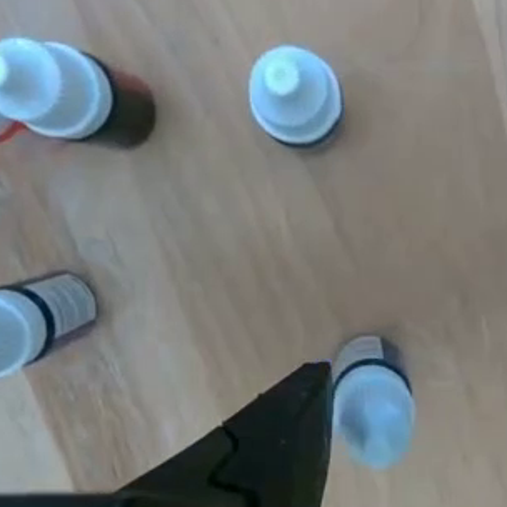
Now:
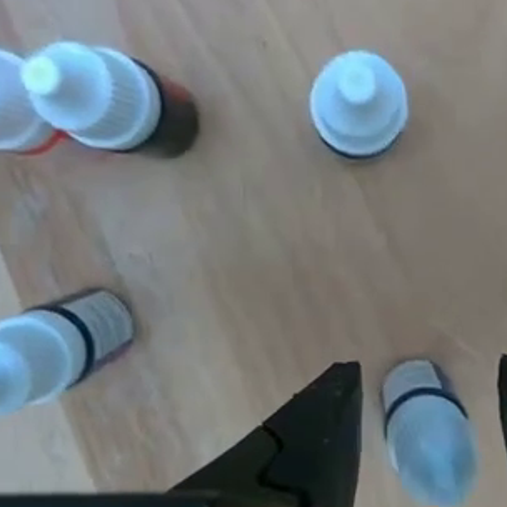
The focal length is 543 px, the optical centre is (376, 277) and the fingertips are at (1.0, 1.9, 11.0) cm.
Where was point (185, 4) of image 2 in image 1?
[141, 0]
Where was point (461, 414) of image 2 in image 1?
[402, 382]
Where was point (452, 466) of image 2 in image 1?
[389, 428]
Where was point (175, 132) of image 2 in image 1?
[131, 122]
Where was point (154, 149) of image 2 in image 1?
[111, 138]
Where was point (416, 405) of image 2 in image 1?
[361, 374]
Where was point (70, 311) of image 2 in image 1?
[33, 291]
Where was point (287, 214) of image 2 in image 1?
[241, 200]
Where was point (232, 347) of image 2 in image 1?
[192, 328]
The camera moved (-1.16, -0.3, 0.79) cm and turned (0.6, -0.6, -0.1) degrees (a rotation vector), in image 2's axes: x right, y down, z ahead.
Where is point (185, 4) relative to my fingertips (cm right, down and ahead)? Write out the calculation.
Match in image 1: (141, 0)
Lens distortion: small
With the camera's turn undone = (141, 0) rotated by (-0.6, 0.6, 0.1) degrees = (149, 8)
Parallax in x = 149 - 185 = -36 px
Pixels from centre = 149 - 376 = -227 px
Depth = (focal length × move right - pixels from centre × move ahead) / parallax = (543 × (-1.16) - (-227) × 0.79) / (-36) = (-629.88 - (-179.33)) / (-36) = -450.55 / (-36) = 12.5 cm
Right of the camera = (x - centre x) × depth / focal length = (185 - 376) × 12.5 / 543 = -4.4 cm
Down from the camera = (y - centre y) × depth / focal length = (4 - 277) × 12.5 / 543 = -6.3 cm
Offset = (right, down, depth) - fingertips = (-4.4, -6.3, 12.5) - (1.0, 1.9, 11.0) = (-5.4, -8.2, 1.5) cm
Between the fingers? no
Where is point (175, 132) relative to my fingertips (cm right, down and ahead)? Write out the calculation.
Match in image 1: (131, 122)
Lens distortion: small
With the camera's turn undone = (131, 122) rotated by (-0.6, 0.6, 0.1) degrees = (139, 128)
Parallax in x = 139 - 175 = -36 px
Pixels from centre = 139 - 376 = -237 px
Depth = (focal length × move right - pixels from centre × move ahead) / parallax = (543 × (-1.16) - (-237) × 0.79) / (-36) = (-629.88 - (-187.23)) / (-36) = -442.65 / (-36) = 12.3 cm
Right of the camera = (x - centre x) × depth / focal length = (175 - 376) × 12.3 / 543 = -4.6 cm
Down from the camera = (y - centre y) × depth / focal length = (132 - 277) × 12.3 / 543 = -3.3 cm
Offset = (right, down, depth) - fingertips = (-4.6, -3.3, 12.3) - (1.0, 1.9, 11.0) = (-5.6, -5.2, 1.3) cm
Between the fingers? no
